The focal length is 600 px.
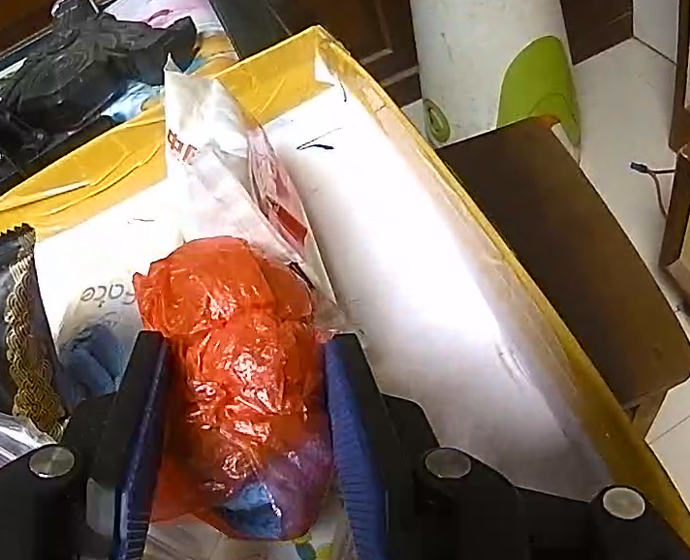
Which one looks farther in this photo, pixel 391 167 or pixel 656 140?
pixel 656 140

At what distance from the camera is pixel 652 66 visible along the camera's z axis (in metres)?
1.36

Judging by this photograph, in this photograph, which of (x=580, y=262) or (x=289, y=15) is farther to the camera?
(x=580, y=262)

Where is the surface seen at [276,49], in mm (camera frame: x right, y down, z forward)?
(-29, -103, 253)

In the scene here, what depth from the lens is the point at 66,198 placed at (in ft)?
0.88

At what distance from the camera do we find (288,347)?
116 millimetres

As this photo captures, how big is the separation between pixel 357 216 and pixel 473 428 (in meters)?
0.10

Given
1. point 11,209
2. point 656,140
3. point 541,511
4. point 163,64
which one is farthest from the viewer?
point 656,140

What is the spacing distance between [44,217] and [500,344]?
222mm

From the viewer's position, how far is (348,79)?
0.804 feet

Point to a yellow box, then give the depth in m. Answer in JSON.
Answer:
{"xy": [329, 52], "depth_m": 0.242}

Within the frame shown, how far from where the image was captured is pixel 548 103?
106.9 cm

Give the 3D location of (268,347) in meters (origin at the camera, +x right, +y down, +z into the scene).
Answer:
(-0.014, 0.013, 0.114)

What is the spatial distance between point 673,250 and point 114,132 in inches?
36.30

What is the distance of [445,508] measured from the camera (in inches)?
3.08

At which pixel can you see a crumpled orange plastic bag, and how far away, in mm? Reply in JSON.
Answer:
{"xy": [240, 357], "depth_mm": 113}

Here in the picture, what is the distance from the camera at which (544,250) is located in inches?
21.81

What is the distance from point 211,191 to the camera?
0.454 ft

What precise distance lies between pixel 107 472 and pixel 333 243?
6.30 inches
